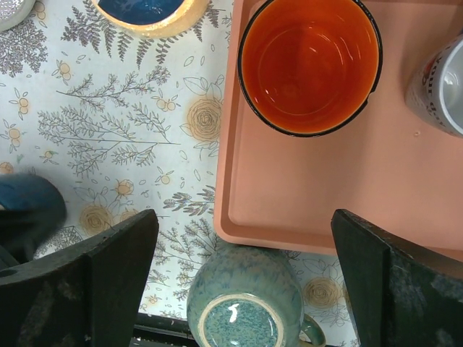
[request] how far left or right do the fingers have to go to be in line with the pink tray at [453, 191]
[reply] right: 18.9 centimeters
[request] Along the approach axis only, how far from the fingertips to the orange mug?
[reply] 17.2 centimeters
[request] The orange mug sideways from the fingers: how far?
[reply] right: 5.5 centimeters
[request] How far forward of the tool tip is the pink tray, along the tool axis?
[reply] 8.9 centimeters
